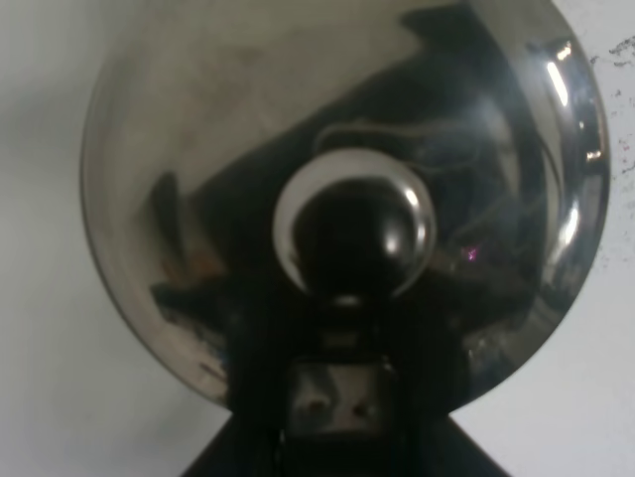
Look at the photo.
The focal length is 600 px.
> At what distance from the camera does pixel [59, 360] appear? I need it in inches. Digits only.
6.8
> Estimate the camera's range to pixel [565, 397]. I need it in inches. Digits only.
6.7
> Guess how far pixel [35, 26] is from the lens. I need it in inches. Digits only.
6.3
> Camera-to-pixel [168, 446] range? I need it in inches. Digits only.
6.9
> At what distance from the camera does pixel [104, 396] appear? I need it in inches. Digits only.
6.8
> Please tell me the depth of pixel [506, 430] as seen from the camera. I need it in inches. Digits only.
6.8
